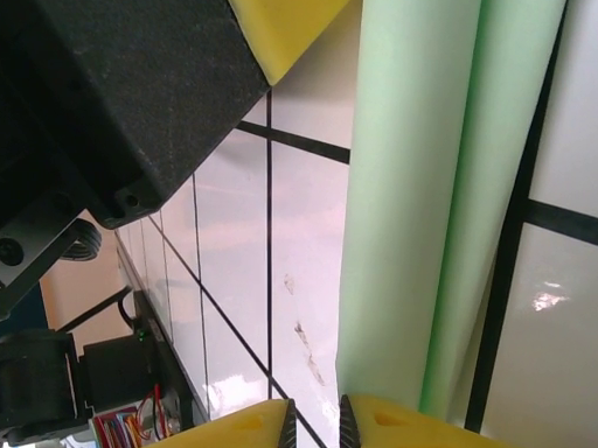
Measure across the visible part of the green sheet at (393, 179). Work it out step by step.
Actual size ≈ 1.8 cm
Endpoints: (349, 173), (451, 187)
Size in the image = √((451 − 349)² + (187 − 173)²) = 103 px
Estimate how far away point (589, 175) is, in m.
0.065
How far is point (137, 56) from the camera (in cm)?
8.0
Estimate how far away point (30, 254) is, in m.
0.095
